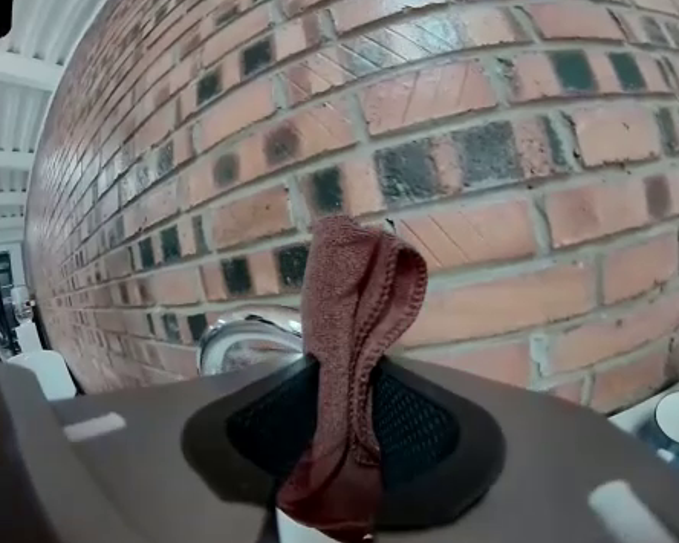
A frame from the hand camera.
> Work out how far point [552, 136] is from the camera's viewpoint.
about 12.4 centimeters
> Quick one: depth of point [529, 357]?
about 16.7 centimeters
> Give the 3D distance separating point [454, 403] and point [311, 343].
about 6.2 centimeters
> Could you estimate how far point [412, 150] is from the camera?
about 16.6 centimeters
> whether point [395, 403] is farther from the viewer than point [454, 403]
yes
